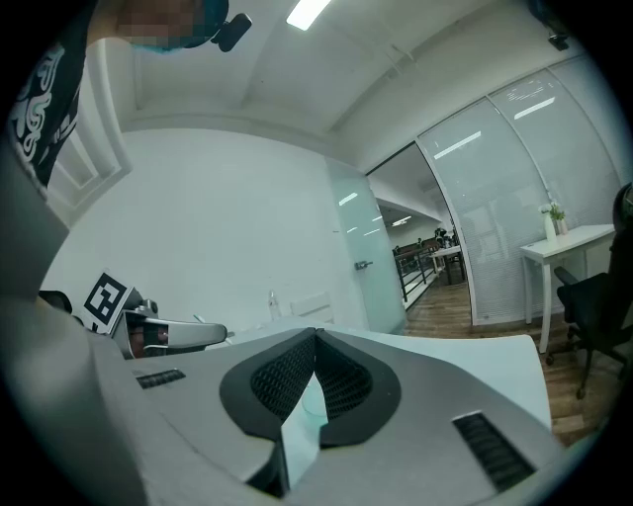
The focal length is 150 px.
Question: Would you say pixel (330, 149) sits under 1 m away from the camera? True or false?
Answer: false

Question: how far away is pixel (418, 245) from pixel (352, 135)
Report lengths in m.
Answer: Straight line: 2.71 m.

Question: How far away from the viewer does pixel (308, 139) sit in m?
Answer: It's 1.93 m away.

